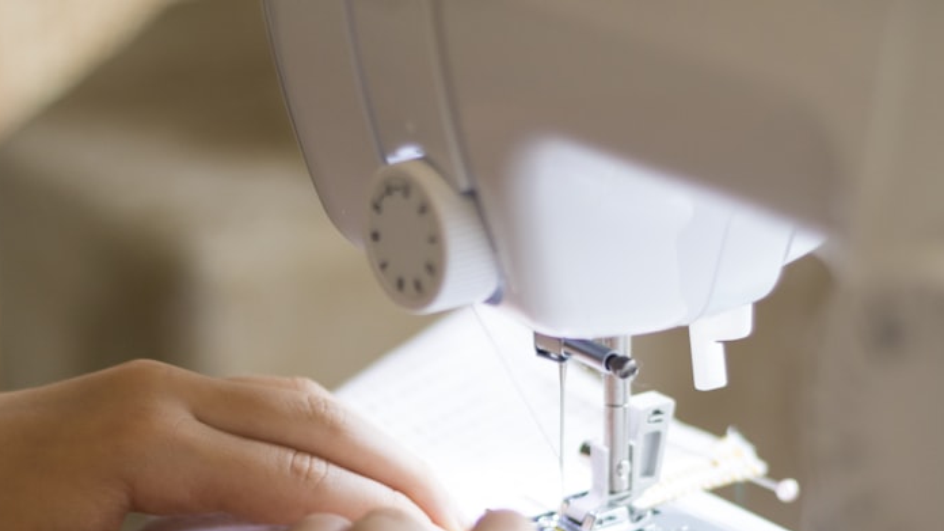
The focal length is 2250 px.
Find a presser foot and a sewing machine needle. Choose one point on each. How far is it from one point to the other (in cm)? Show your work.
Presser foot: pixel (589, 528), depth ≈ 43.3 cm
Sewing machine needle: pixel (562, 429), depth ≈ 44.2 cm
Gap across the image ≈ 2.0 cm
Depth gap = 44.2 − 43.3 = 0.9 cm
Total distance = √(gap across the image² + depth gap²) = √(2.0² + 0.9²) = 2.2 cm
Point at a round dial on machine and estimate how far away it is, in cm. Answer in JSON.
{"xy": [427, 241], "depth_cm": 39.2}
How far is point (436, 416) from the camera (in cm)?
49.8
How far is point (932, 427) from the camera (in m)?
0.289
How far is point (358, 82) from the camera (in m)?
0.405
